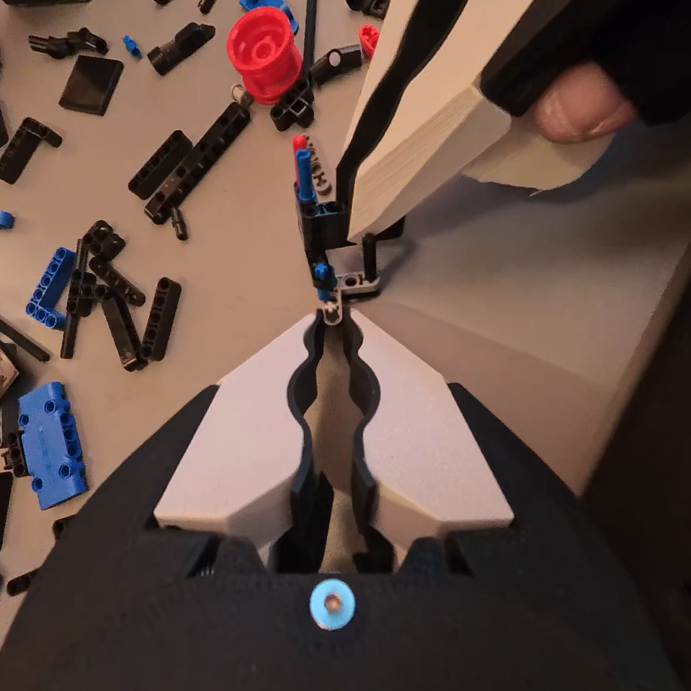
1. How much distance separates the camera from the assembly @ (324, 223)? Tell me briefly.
5.2 in, roughly.
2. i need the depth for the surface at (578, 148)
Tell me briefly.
4.1 in or so.
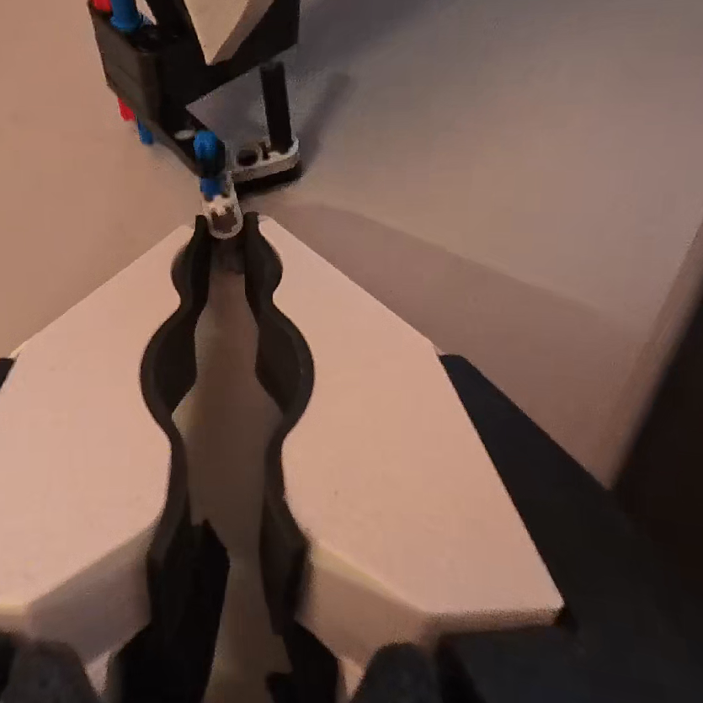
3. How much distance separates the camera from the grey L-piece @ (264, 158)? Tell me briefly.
5.7 in, roughly.
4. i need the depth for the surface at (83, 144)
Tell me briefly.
5.9 in or so.
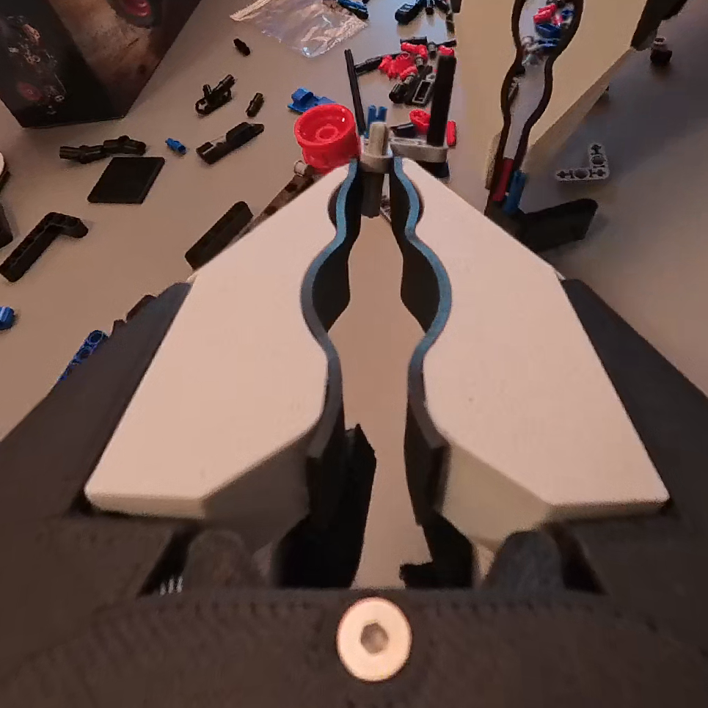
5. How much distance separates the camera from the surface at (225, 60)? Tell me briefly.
13.9 in, roughly.
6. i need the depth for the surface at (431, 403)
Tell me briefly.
3.0 in or so.
